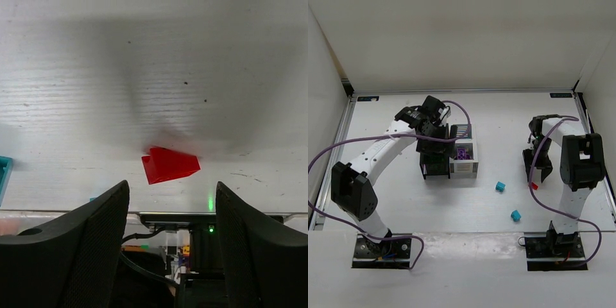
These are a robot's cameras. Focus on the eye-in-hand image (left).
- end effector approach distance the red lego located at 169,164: 1.4 centimeters
